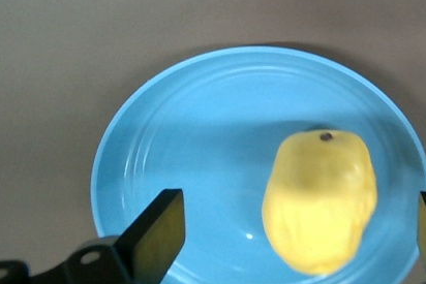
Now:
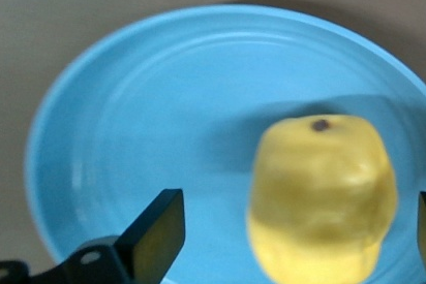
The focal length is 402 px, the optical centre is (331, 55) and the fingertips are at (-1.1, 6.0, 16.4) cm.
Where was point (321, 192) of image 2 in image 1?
[324, 184]
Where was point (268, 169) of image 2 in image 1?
[286, 167]
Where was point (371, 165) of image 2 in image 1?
[361, 166]
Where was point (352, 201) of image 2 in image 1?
[346, 192]
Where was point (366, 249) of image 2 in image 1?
[354, 229]
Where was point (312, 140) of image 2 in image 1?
[320, 147]
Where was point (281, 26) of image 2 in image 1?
[299, 63]
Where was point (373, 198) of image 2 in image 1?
[362, 190]
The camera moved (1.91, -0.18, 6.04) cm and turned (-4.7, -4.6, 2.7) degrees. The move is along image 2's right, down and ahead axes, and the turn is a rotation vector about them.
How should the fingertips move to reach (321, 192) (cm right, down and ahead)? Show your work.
Same point in image 1: (324, 184)
Lens distortion: small
Without the rotation = (324, 184) rotated by (4.7, 4.6, -2.7) degrees = (361, 148)
Disparity in y = 148 − 192 = -44 px
Pixels from centre = 148 − 55 = 93 px
Depth = (focal length × move down − pixels from centre × move ahead) / disparity = (402 × (-0.18) − 93 × 6.04) / (-44) = (-72.36 − 561.72) / (-44) = -634.08 / (-44) = 14.4 cm
Right of the camera = (x − centre x) × depth / focal length = (321 − 331) × 14.4 / 402 = -0.4 cm
Down from the camera = (y − centre y) × depth / focal length = (192 − 55) × 14.4 / 402 = 4.9 cm
Offset = (right, down, depth) − fingertips = (-0.4, 4.9, 14.4) − (-1.1, 6.0, 16.4) = (0.7, -1.1, -2.0) cm
Would closing now pinch that exact spot? maybe
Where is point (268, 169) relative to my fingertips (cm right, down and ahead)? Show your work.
Same point in image 1: (286, 167)
Lens distortion: small
Without the rotation = (286, 167) rotated by (4.7, 4.6, -2.7) degrees = (323, 133)
Disparity in x = 323 − 268 = 55 px
Pixels from centre = 323 − 331 = -8 px
Depth = (focal length × move right − pixels from centre × move ahead) / disparity = (402 × 1.91 − (-8) × 6.04) / 55 = (767.82 − (-48.32)) / 55 = 816.14 / 55 = 14.8 cm
Right of the camera = (x − centre x) × depth / focal length = (268 − 331) × 14.8 / 402 = -2.3 cm
Down from the camera = (y − centre y) × depth / focal length = (169 − 55) × 14.8 / 402 = 4.2 cm
Offset = (right, down, depth) − fingertips = (-2.3, 4.2, 14.8) − (-1.1, 6.0, 16.4) = (-1.2, -1.8, -1.6) cm
Would closing now pinch that exact spot? no
